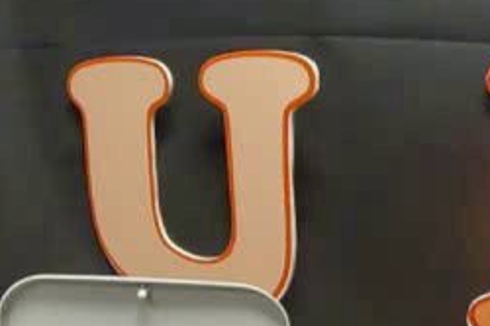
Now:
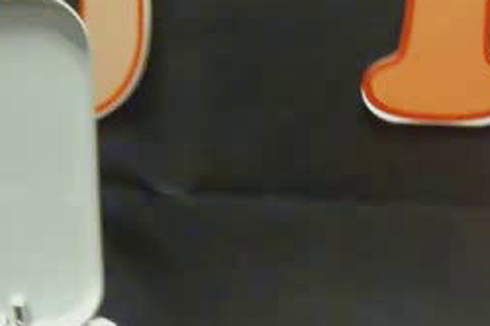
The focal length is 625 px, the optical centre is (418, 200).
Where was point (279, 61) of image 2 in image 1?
[401, 287]
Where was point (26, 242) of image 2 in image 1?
out of view
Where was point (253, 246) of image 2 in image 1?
out of view
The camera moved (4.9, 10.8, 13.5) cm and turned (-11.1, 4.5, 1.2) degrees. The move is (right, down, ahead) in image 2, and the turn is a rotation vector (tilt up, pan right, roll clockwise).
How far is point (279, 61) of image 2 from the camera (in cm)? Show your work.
Match in image 1: (401, 287)
Lens distortion: too large to triangulate
Depth ≈ 49.5 cm
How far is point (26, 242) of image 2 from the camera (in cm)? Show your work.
Match in image 1: out of view, so can't triangulate
Depth ≈ 31.4 cm
